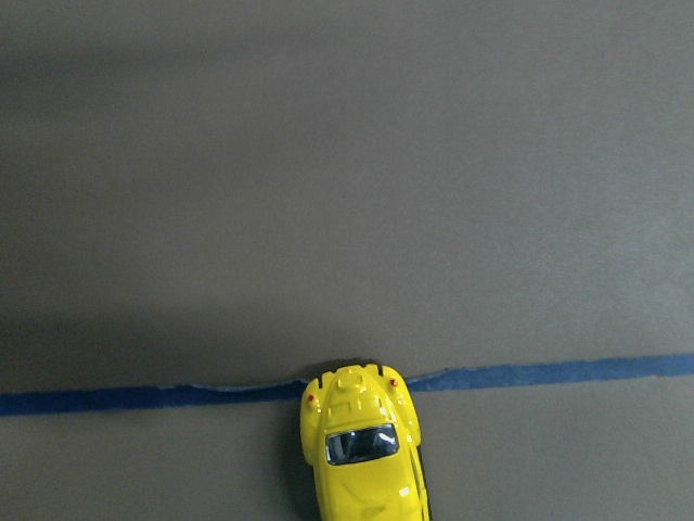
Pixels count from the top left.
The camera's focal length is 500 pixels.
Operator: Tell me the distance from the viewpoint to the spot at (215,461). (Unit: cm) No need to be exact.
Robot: 21 cm from the camera.
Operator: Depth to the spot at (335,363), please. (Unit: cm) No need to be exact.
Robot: I'd say 21 cm.
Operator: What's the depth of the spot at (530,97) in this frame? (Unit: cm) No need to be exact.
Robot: Estimated at 20 cm.
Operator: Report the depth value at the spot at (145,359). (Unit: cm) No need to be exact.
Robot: Around 21 cm.
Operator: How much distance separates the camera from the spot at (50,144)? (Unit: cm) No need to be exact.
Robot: It's 20 cm away.
